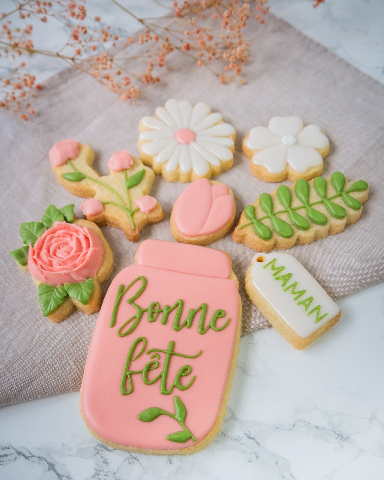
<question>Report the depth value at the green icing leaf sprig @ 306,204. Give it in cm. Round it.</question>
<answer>around 34 cm</answer>
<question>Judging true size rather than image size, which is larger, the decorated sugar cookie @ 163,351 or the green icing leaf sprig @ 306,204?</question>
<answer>the decorated sugar cookie</answer>
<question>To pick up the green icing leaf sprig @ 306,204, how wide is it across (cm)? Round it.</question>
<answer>around 3 cm</answer>
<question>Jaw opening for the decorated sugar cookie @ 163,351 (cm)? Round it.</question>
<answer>around 8 cm</answer>
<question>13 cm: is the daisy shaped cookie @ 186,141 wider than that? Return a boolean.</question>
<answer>false</answer>
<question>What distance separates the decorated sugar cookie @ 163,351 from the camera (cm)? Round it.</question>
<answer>around 30 cm</answer>
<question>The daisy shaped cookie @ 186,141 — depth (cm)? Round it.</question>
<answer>around 37 cm</answer>
